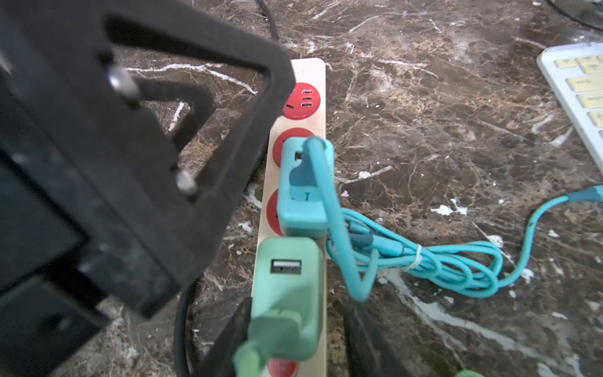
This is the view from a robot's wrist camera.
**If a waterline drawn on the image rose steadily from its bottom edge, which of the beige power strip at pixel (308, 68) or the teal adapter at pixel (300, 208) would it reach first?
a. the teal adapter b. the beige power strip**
a. the teal adapter

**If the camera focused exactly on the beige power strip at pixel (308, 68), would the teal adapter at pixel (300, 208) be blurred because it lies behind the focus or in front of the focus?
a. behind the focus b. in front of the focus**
b. in front of the focus

